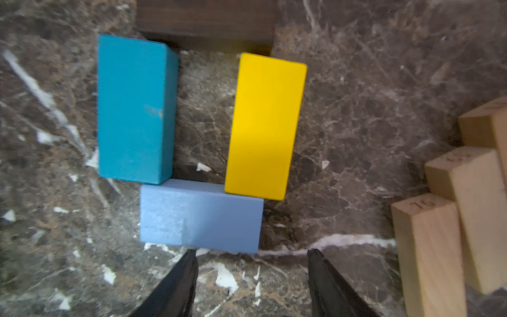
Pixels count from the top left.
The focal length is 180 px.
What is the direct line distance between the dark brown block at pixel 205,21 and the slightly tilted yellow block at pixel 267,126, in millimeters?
50 mm
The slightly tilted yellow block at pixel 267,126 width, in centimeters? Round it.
3 cm
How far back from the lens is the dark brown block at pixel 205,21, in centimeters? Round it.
8 cm
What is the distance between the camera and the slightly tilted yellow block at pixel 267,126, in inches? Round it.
3 in
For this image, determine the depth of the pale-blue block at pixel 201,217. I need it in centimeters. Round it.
9 cm
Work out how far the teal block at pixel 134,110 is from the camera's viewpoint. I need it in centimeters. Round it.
8 cm
